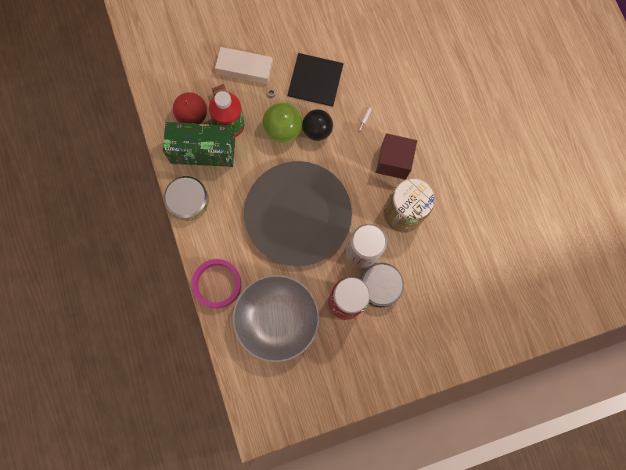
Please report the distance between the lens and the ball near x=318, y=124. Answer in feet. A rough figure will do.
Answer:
around 4 ft
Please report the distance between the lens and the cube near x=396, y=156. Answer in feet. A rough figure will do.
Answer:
around 4 ft
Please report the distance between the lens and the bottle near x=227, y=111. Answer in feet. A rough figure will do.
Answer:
around 4 ft
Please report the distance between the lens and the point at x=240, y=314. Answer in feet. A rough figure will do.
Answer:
around 4 ft
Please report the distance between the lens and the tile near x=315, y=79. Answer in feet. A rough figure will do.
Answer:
around 4 ft
